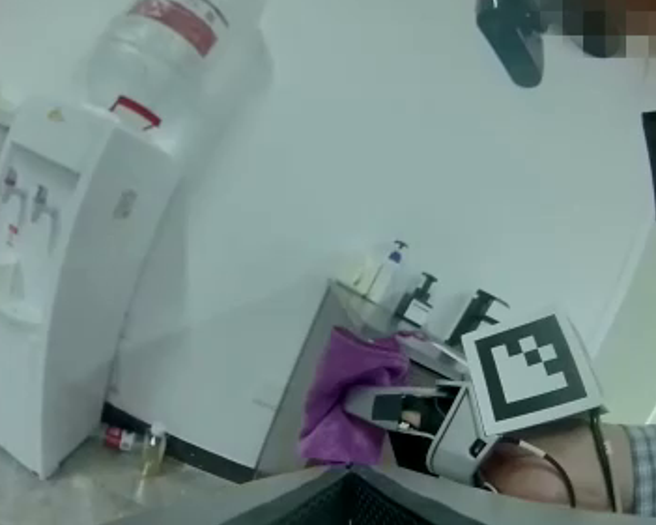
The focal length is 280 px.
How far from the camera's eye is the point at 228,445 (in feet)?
2.425

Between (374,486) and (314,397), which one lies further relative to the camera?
(314,397)

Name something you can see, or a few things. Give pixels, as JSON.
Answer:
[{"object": "white water cooler", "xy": [77, 312]}]

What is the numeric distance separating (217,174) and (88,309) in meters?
0.450

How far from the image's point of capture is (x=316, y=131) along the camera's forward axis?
73.6 centimetres

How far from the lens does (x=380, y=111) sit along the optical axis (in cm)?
74.2

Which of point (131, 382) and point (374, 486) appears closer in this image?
point (374, 486)

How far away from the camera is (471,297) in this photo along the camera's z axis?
2.549ft

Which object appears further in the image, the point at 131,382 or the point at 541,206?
the point at 541,206

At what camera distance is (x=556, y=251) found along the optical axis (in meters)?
0.800

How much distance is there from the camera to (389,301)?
75.8 cm

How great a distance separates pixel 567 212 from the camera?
2.618 feet

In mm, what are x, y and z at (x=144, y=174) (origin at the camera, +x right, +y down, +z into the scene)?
(-390, -202, 560)

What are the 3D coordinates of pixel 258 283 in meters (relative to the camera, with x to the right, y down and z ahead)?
(-0.183, 0.051, 0.737)

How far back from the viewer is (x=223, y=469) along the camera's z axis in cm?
73.9

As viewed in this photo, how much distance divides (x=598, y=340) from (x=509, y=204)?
0.739m

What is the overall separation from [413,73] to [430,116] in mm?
136

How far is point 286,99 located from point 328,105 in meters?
0.108
